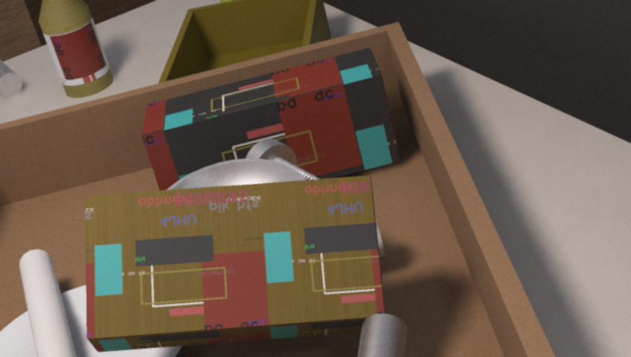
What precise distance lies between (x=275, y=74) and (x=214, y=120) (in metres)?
0.084

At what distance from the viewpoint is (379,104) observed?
898 millimetres

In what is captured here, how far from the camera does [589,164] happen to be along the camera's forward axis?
0.866 m

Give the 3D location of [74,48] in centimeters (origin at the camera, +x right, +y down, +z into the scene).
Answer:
(-25.0, -13.5, 118.2)

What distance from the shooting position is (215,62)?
3.937ft

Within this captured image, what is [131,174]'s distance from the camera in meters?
1.021

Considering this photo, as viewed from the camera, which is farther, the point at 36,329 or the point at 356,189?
the point at 36,329

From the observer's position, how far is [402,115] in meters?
0.999

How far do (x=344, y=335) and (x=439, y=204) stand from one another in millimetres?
158

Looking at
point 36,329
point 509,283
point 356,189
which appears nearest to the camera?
point 509,283

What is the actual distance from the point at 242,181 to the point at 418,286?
145 mm

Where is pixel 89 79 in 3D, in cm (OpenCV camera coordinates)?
(-23.9, -10.5, 120.1)

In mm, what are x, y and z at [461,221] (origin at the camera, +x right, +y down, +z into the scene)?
(96, 28, 746)

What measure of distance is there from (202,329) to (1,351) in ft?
0.685

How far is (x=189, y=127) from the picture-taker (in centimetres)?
89.2

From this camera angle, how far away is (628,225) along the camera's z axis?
0.787 m

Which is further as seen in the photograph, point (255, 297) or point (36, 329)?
point (36, 329)

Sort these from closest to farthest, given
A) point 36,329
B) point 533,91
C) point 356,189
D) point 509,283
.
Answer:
point 509,283
point 356,189
point 36,329
point 533,91

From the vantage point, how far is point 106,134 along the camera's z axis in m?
1.004

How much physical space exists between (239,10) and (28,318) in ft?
1.548

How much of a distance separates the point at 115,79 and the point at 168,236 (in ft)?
1.892

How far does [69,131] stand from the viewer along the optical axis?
99.8cm

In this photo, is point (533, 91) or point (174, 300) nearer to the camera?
point (174, 300)
